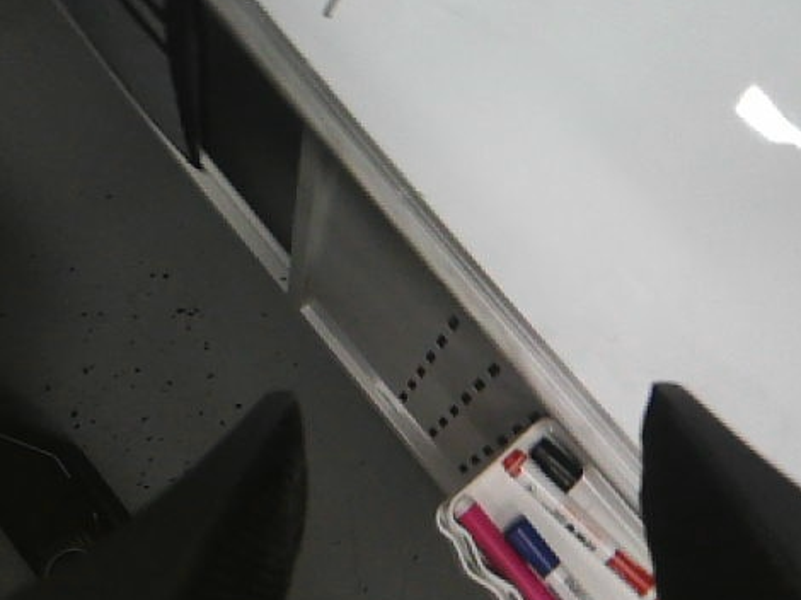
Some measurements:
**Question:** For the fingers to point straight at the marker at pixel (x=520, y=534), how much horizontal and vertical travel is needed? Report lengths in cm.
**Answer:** Right: 2.4 centimeters and down: 25.8 centimeters.

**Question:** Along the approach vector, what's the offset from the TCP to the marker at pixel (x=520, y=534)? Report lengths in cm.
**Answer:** 28.0 centimeters.

